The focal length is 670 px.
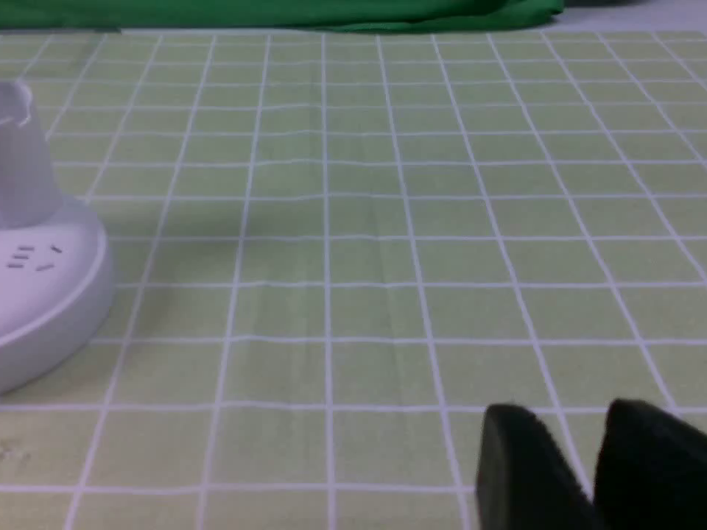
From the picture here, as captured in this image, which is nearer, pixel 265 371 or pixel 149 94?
pixel 265 371

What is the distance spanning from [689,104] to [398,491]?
1.333 feet

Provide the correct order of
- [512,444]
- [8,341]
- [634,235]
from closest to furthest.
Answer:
[512,444] < [8,341] < [634,235]

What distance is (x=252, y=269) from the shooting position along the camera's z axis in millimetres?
358

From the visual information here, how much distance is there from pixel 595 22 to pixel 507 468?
25.29 inches

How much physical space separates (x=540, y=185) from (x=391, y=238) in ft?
0.369

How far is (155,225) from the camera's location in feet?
1.262

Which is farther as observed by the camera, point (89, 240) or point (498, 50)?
point (498, 50)

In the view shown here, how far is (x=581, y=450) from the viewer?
0.909 ft

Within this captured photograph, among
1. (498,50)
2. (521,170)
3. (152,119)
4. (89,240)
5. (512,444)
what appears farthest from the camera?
(498,50)

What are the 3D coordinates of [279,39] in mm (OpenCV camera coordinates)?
(-66, -201, 599)

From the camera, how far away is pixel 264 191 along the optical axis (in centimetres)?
41.5

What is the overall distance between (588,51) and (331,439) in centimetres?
45.8

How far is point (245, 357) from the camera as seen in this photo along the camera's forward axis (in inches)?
12.16

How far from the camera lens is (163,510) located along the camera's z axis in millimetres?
248

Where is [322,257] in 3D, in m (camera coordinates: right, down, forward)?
(-0.017, -0.004, 0.368)

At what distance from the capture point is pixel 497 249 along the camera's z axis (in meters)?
0.378

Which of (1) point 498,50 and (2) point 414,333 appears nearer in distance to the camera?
(2) point 414,333

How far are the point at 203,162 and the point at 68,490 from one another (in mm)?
243

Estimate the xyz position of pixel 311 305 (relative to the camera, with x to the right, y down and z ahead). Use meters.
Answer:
(-0.022, 0.021, 0.338)

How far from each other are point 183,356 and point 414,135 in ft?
0.804

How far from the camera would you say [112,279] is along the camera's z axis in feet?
1.095

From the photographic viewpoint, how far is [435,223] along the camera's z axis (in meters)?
0.395
